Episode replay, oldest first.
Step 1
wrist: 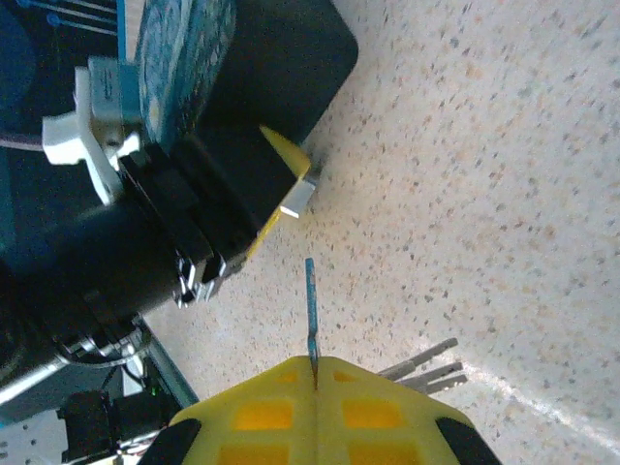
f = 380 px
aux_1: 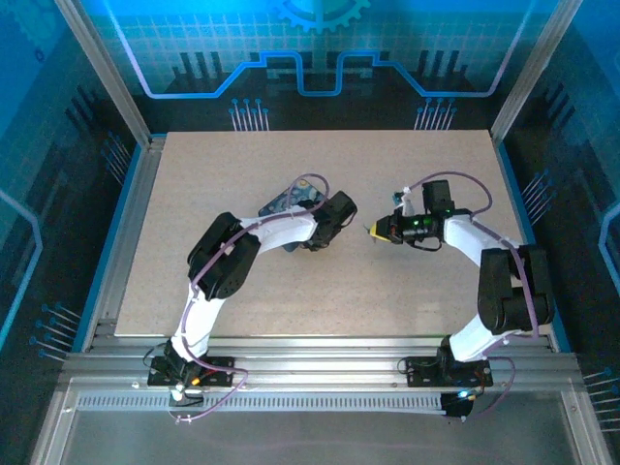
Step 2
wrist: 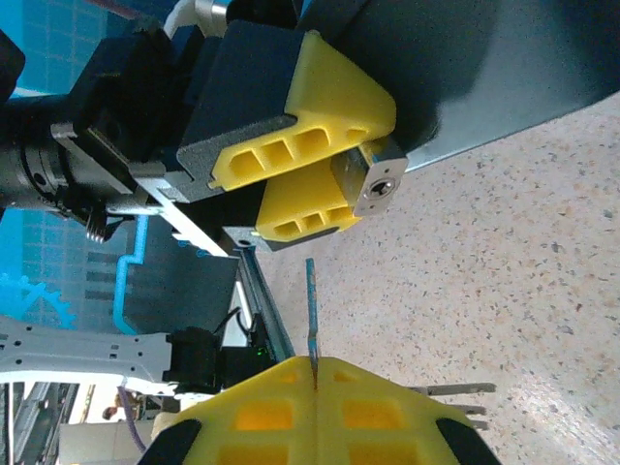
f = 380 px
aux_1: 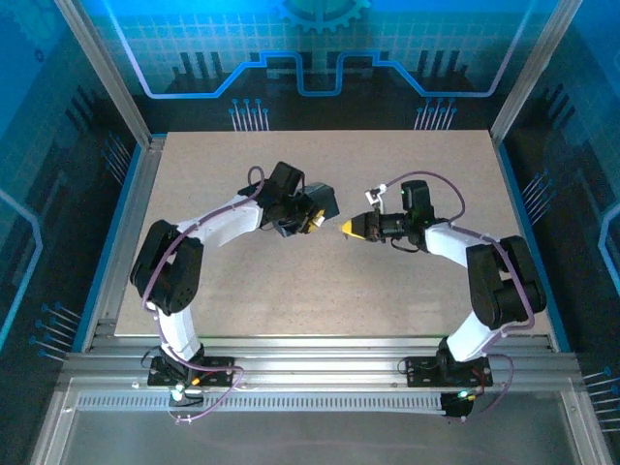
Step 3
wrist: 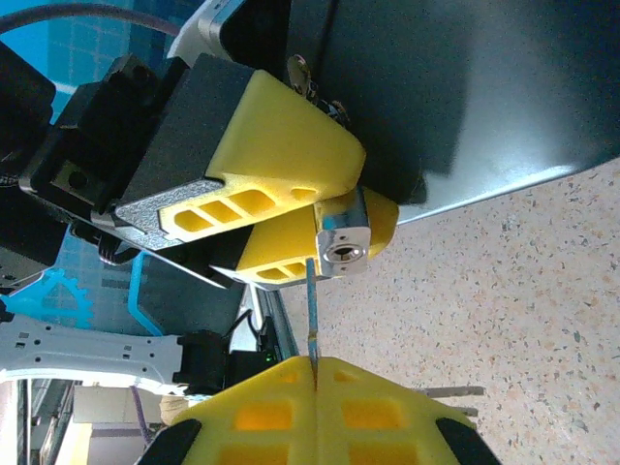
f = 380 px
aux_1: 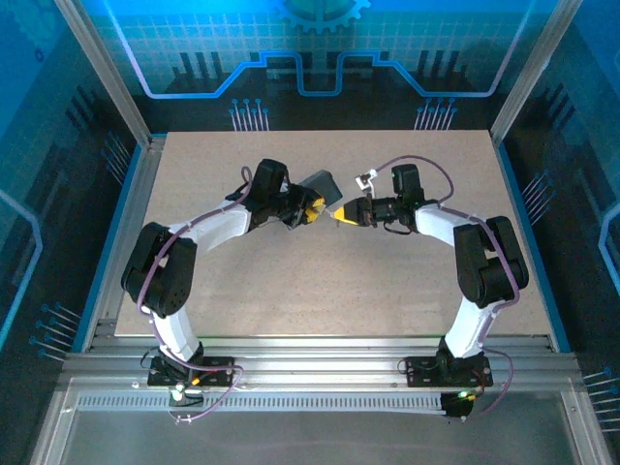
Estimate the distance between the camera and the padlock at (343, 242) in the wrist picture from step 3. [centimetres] About 11.0cm.
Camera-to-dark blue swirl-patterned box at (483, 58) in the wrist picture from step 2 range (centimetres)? Roughly 11.1cm.
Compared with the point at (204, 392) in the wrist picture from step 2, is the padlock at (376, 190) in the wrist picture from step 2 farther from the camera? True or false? false
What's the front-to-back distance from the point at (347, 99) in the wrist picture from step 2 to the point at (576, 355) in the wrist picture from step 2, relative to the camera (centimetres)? 4.7cm, approximately.
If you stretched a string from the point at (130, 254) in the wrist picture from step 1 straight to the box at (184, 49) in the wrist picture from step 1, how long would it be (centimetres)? The distance is about 11.4cm.
